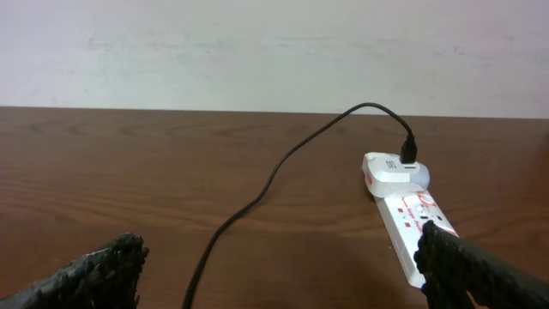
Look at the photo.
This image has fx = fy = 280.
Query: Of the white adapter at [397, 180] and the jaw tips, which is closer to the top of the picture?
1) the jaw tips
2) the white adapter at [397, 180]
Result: 2
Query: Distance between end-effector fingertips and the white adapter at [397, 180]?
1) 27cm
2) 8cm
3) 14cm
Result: 1
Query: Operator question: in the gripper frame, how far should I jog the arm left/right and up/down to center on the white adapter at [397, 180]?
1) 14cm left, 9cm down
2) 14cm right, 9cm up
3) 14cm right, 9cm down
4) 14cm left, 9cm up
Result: 3
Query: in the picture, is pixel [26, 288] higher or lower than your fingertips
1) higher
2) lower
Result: 2
